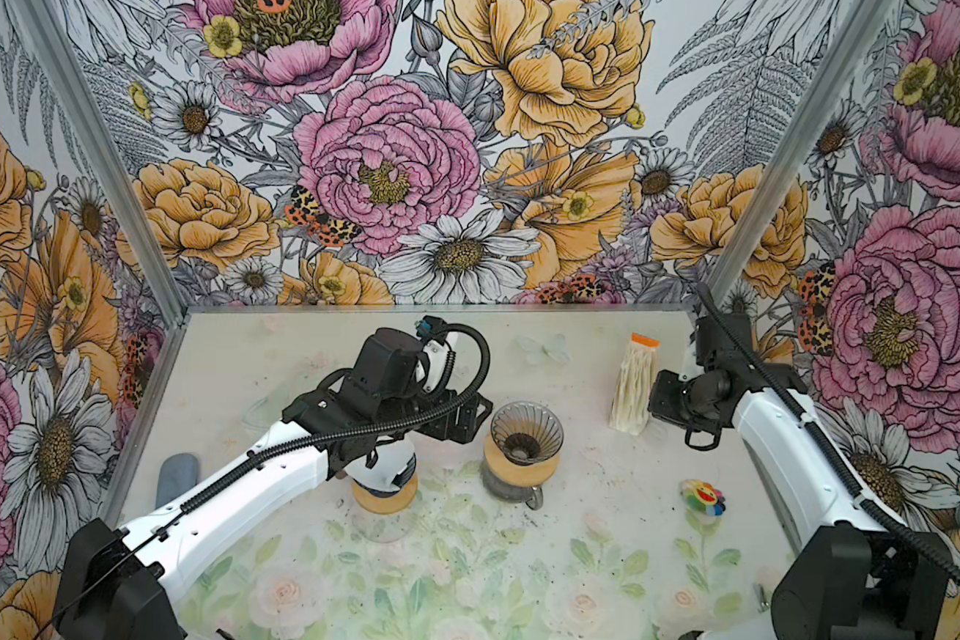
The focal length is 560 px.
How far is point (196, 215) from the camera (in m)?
1.092
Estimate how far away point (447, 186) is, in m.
1.050
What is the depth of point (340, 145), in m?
0.988
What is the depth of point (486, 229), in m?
1.125
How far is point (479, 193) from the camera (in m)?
1.062
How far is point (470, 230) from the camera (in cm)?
112.6
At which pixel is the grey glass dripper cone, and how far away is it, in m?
(531, 434), 0.897 m
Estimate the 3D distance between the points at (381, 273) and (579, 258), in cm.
42.3
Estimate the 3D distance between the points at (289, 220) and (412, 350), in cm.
62.5
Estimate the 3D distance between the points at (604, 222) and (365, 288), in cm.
52.1
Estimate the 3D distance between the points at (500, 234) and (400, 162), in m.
0.250
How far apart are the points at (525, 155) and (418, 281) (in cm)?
35.8
